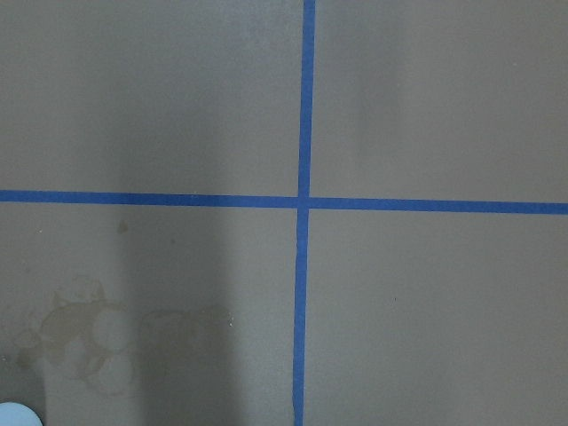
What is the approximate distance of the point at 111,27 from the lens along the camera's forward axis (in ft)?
1.13

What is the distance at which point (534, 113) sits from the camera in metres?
0.35

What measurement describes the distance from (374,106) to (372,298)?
16.7 cm

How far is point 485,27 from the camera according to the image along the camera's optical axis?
0.35 meters

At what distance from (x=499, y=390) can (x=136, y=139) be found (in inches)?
15.39

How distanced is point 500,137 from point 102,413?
1.397 feet

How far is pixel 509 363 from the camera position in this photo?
367 millimetres

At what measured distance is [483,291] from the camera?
362 millimetres

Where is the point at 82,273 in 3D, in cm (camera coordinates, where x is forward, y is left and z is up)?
(35.7, 17.6, -5.4)

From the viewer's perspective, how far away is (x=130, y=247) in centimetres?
35.6

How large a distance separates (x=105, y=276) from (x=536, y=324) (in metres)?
0.38

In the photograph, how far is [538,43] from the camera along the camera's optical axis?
348 millimetres

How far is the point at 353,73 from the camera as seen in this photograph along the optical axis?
0.35 meters

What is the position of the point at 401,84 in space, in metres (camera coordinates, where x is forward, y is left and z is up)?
(0.349, -0.100, 0.108)

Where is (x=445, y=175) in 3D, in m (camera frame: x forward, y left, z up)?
(0.355, -0.140, 0.031)

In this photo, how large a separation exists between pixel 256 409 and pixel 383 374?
11.9 centimetres

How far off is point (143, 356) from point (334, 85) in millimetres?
289

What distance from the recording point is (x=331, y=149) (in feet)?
1.16
